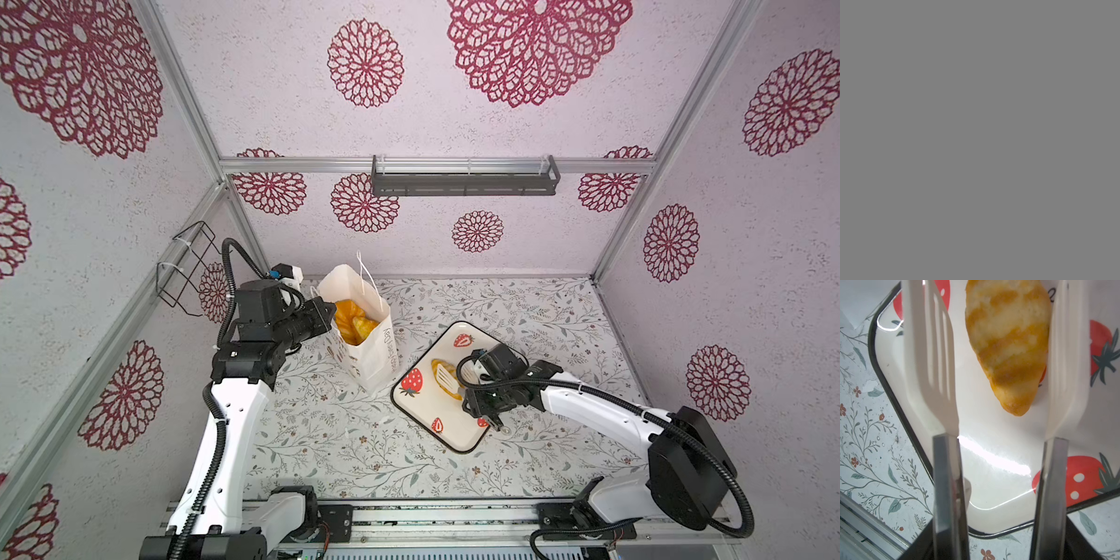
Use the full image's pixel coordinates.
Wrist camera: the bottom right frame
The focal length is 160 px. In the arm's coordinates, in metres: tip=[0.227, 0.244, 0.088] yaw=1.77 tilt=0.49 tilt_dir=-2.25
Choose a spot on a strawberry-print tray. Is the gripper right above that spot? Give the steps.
Strawberry-print tray: at (997, 474)
Where the gripper would land: (1021, 462)
Gap right in the image ≈ -0.027 m
Gap up in the image ≈ -0.015 m
Image right, in the arm's axes = (cos(yaw), sin(yaw)) = (cos(1.77), sin(1.77)) = (-0.198, 0.980)
Image up, in the arm's axes = (-sin(yaw), cos(yaw)) = (-0.980, -0.198)
Move = gap right · image right + gap up · image up = -0.027 · (-0.198, 0.980) + (-0.015) · (-0.980, -0.198) = (0.020, -0.023) m
Target = tip + move = (0.227, 0.244) + (0.020, -0.023) = (0.247, 0.221) m
Distance to move = √(0.020² + (-0.023)²) = 0.030 m
Lined up (within 0.02 m)? 0.030 ≥ 0.02, so no
